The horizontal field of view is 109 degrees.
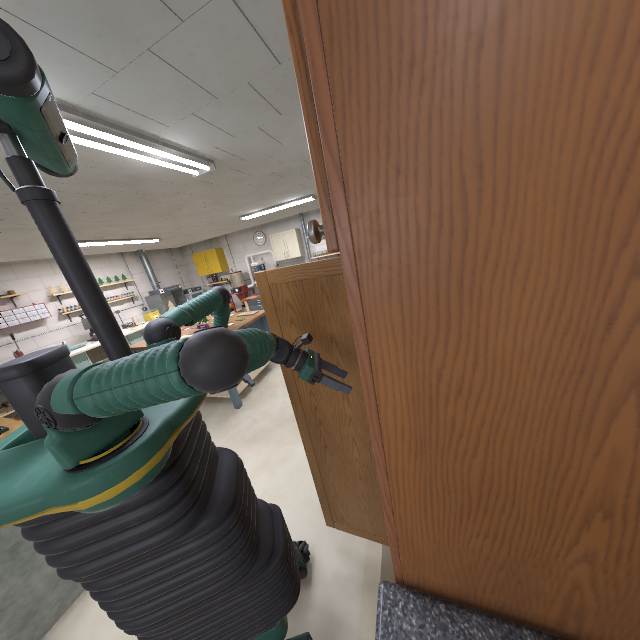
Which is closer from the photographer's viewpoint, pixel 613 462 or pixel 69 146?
pixel 613 462

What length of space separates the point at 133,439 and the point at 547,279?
681 mm

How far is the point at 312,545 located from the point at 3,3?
90.09 inches

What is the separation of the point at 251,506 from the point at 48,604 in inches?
59.57

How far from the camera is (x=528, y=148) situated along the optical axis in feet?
0.654

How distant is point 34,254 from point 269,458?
422.2cm

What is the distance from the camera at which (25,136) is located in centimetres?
45.8

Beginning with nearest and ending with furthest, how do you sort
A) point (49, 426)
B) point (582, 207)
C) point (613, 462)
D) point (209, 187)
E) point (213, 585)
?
point (582, 207) → point (613, 462) → point (49, 426) → point (213, 585) → point (209, 187)

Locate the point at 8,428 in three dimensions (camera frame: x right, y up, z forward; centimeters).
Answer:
(-204.6, -71.3, 149.7)

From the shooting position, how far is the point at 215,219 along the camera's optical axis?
3.349m

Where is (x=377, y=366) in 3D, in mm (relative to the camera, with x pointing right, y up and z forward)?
(81, -66, 322)

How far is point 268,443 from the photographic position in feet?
6.897

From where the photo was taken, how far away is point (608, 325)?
0.739ft

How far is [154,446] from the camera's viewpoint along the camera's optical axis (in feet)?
1.478

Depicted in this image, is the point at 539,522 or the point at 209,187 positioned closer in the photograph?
the point at 539,522

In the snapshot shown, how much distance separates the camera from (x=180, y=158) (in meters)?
1.313

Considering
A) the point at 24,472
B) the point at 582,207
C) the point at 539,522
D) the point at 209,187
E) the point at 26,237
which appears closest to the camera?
the point at 582,207

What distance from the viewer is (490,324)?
0.258m

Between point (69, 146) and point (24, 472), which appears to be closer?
point (24, 472)

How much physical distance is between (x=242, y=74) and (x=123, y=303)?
200.31 inches

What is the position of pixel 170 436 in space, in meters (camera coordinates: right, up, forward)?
(-0.323, -0.252, 0.492)

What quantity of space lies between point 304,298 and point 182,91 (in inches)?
37.31

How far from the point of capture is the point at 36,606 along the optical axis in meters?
1.166
